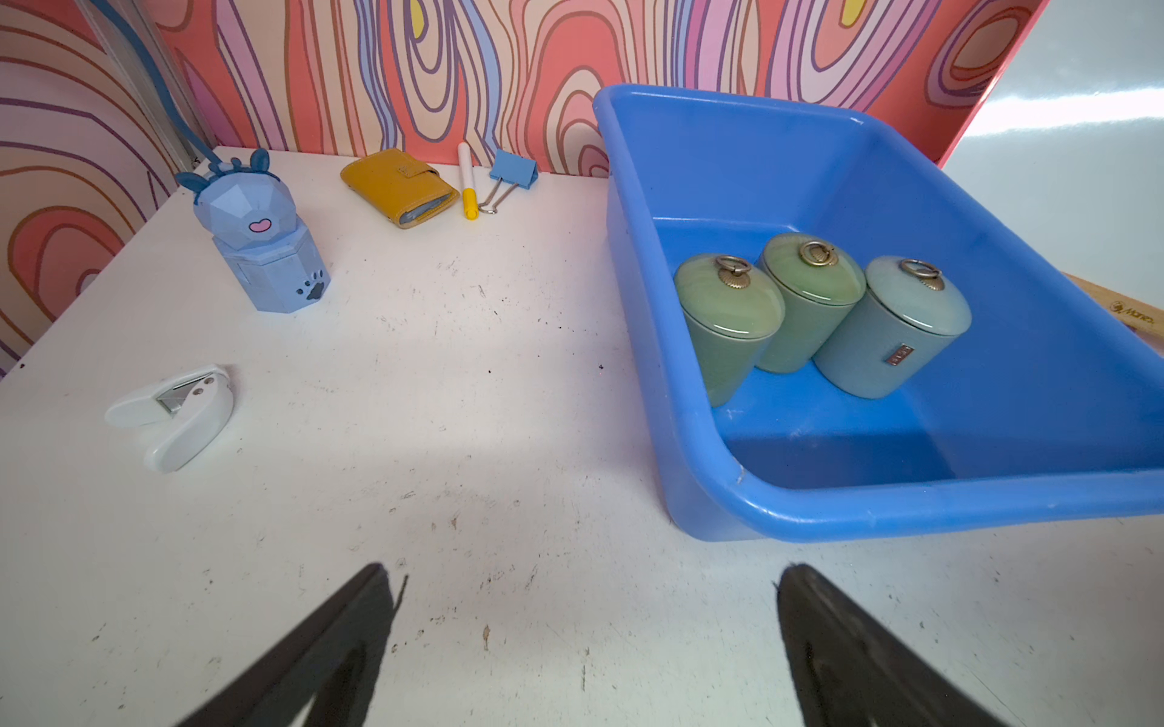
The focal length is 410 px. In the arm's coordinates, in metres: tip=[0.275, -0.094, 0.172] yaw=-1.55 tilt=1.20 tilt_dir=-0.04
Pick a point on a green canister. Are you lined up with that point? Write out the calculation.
Green canister: at (818, 276)
Where the gripper would land if it went straight down: (543, 673)
Offset right in the picture ≈ 0.183 m
Offset up in the picture ≈ 0.214 m
Picture right, in the arm's axes = (cos(yaw), sin(yaw)) = (cos(-1.55), sin(-1.55)) = (0.021, -1.000)
Picture up, in the arm's axes = (-sin(yaw), cos(yaw)) = (1.000, 0.021)
Move = offset right × picture right + offset up × picture up = 0.183 × (0.021, -1.000) + 0.214 × (1.000, 0.021) = (0.218, -0.179) m
Goal = tip + move = (0.275, -0.094) + (0.218, -0.179) = (0.493, -0.273) m
Distance to move = √(0.218² + (-0.179)²) = 0.282 m
Lined up (within 0.02 m)? 0.282 ≥ 0.02, so no
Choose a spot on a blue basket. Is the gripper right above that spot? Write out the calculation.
Blue basket: at (1020, 432)
Where the gripper would land if it went straight down: (543, 673)
Offset right in the picture ≈ 0.329 m
Offset up in the picture ≈ 0.127 m
Picture right, in the arm's axes = (cos(yaw), sin(yaw)) = (cos(-1.55), sin(-1.55)) = (0.021, -1.000)
Picture up, in the arm's axes = (-sin(yaw), cos(yaw)) = (1.000, 0.021)
Move = offset right × picture right + offset up × picture up = 0.329 × (0.021, -1.000) + 0.127 × (1.000, 0.021) = (0.134, -0.326) m
Goal = tip + move = (0.275, -0.094) + (0.134, -0.326) = (0.409, -0.420) m
Distance to move = √(0.134² + (-0.326)²) = 0.352 m
Lined up (within 0.02 m)? 0.352 ≥ 0.02, so no
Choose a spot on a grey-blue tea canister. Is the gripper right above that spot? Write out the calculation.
Grey-blue tea canister: at (911, 314)
Where the gripper would land if it went straight down: (543, 673)
Offset right in the picture ≈ 0.249 m
Offset up in the picture ≈ 0.191 m
Picture right, in the arm's axes = (cos(yaw), sin(yaw)) = (cos(-1.55), sin(-1.55)) = (0.021, -1.000)
Picture up, in the arm's axes = (-sin(yaw), cos(yaw)) = (1.000, 0.021)
Move = offset right × picture right + offset up × picture up = 0.249 × (0.021, -1.000) + 0.191 × (1.000, 0.021) = (0.196, -0.245) m
Goal = tip + move = (0.275, -0.094) + (0.196, -0.245) = (0.471, -0.339) m
Distance to move = √(0.196² + (-0.245)²) = 0.314 m
Lined up (within 0.02 m)? 0.314 ≥ 0.02, so no
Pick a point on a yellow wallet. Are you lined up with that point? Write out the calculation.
Yellow wallet: at (398, 183)
Where the gripper would land if it went straight down: (543, 673)
Offset right in the picture ≈ -0.178 m
Offset up in the picture ≈ 0.387 m
Picture right, in the arm's axes = (cos(yaw), sin(yaw)) = (cos(-1.55), sin(-1.55)) = (0.021, -1.000)
Picture up, in the arm's axes = (-sin(yaw), cos(yaw)) = (1.000, 0.021)
Move = offset right × picture right + offset up × picture up = -0.178 × (0.021, -1.000) + 0.387 × (1.000, 0.021) = (0.383, 0.186) m
Goal = tip + move = (0.275, -0.094) + (0.383, 0.186) = (0.658, 0.092) m
Distance to move = √(0.383² + 0.186²) = 0.426 m
Lined up (within 0.02 m)? 0.426 ≥ 0.02, so no
